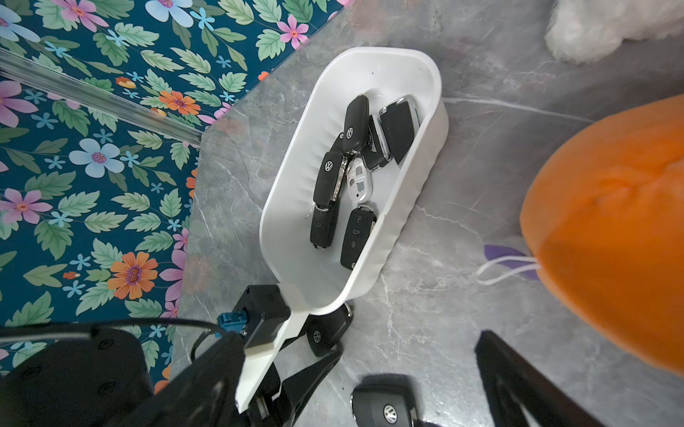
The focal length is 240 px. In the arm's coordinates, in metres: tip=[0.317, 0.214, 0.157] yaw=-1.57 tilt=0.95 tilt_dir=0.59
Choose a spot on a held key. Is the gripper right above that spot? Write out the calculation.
Held key: pixel (328, 333)
Where the gripper would land: (458, 312)
Offset right in the picture ≈ -0.136 m
Offset up in the picture ≈ -0.029 m
Picture right, in the arm's axes = (cos(yaw), sin(yaw)) = (cos(-1.57), sin(-1.57)) = (0.001, -1.000)
Picture up, in the arm's axes = (-sin(yaw), cos(yaw)) = (1.000, 0.001)
Move = offset right × picture right + offset up × picture up = -0.136 × (0.001, -1.000) + (-0.029) × (1.000, 0.001) = (-0.029, 0.136) m
New position = tip + move = (0.317, 0.214) + (-0.029, 0.136) = (0.288, 0.350) m
Distance to move = √((-0.029)² + 0.136²) = 0.139 m
Lined up (within 0.02 m)? 0.139 ≥ 0.02, so no
